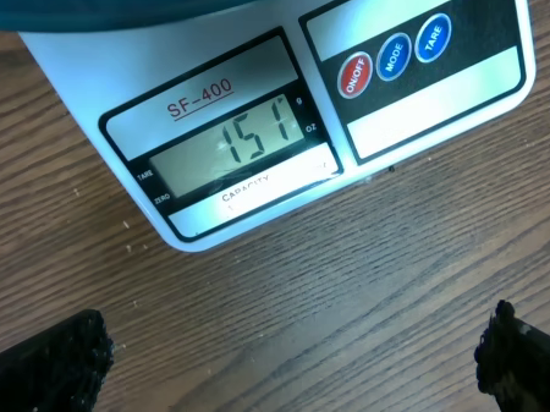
<question>Report the horizontal and vertical correction that brings the gripper in line with the scale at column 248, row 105. Answer in a sentence.</question>
<answer>Translate 1.8 cm to the left and 4.0 cm up.</answer>
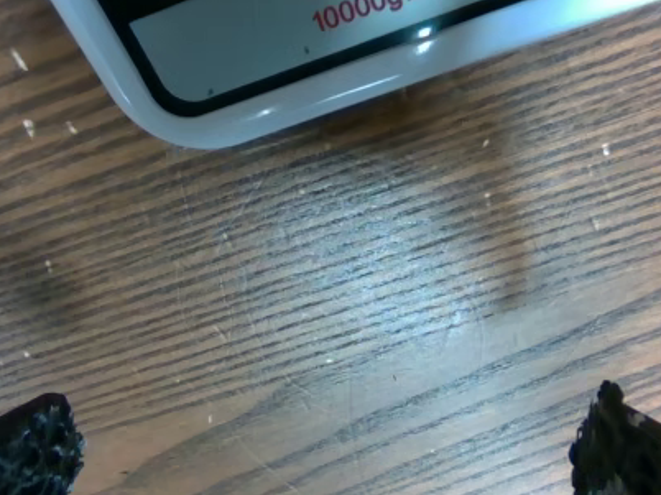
<question>Report the horizontal and vertical correction that brings the gripper in line with the scale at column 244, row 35. Answer in a sentence.</question>
<answer>Translate 1.1 cm to the left and 6.6 cm up.</answer>
